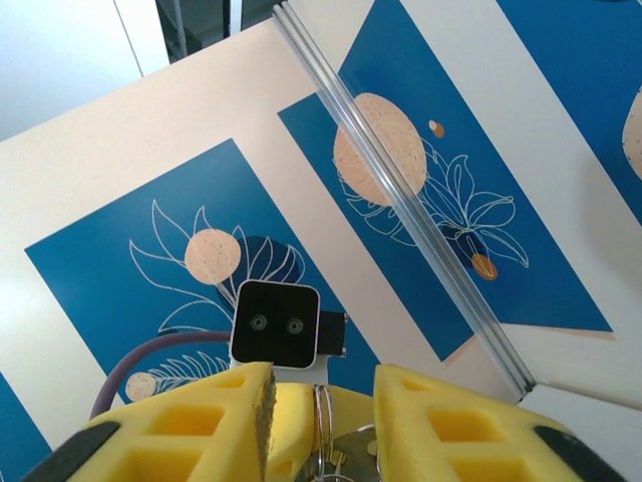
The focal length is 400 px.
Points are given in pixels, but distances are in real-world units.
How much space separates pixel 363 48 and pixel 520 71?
0.315m

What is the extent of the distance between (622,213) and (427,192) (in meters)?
0.350

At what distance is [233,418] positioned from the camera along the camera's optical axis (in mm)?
66

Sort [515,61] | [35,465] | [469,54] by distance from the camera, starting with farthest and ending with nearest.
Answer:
[35,465]
[469,54]
[515,61]

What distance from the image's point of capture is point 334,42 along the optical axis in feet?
2.524

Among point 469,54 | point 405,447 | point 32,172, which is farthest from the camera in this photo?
point 32,172

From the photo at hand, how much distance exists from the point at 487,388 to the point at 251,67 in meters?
0.828

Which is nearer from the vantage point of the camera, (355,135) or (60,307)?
(60,307)

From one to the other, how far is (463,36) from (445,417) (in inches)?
22.30

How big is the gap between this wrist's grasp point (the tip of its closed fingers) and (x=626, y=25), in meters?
0.460

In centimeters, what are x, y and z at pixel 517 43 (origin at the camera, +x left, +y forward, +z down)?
(-23.4, 46.2, -23.3)

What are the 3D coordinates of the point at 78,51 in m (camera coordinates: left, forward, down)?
(1.340, 2.177, -1.055)

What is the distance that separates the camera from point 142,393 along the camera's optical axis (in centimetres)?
67.5

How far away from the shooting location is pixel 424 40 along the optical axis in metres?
0.579

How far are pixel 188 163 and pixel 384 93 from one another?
39.2 cm

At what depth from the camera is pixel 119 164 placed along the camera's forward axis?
28.49 inches

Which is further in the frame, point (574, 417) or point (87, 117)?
point (87, 117)

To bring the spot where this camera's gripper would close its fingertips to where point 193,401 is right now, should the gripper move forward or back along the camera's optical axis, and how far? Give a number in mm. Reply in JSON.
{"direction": "back", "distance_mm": 22}

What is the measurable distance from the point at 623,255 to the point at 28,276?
0.893m

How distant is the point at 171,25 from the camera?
2.987 meters

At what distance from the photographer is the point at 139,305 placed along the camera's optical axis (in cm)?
69.4

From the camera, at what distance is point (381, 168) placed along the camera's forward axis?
0.819 m

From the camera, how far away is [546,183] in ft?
1.748

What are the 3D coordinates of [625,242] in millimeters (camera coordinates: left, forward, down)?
(-377, 480, 2)

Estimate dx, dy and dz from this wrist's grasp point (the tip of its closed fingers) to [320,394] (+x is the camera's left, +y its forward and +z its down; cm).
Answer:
(0.1, 0.9, 0.7)

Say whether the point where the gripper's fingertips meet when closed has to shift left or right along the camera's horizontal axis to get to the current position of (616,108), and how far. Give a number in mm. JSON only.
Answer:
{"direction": "right", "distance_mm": 311}
